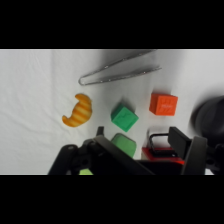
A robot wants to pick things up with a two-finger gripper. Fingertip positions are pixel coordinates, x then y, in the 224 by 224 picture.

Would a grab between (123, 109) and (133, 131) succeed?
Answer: No

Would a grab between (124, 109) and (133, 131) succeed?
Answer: No

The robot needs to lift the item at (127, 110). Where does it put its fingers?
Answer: [[110, 121], [135, 109]]

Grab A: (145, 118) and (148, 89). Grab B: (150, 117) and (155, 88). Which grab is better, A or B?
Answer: B

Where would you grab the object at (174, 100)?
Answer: [[149, 113], [173, 94]]

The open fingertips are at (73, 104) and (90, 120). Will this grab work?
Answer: Yes

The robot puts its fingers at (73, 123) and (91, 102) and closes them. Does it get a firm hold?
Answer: No

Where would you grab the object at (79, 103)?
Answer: [[70, 107], [92, 120]]

